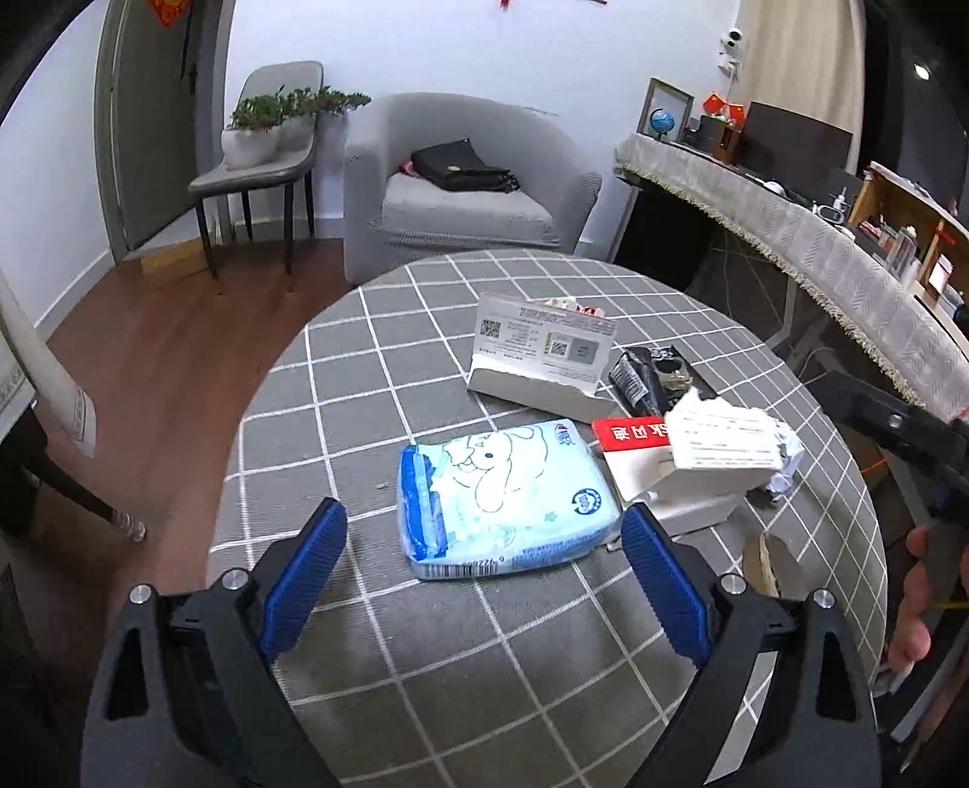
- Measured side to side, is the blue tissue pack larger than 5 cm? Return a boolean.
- true
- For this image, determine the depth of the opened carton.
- approx. 20.7 cm
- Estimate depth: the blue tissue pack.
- approx. 12.5 cm
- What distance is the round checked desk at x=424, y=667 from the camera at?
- approx. 10.2 cm
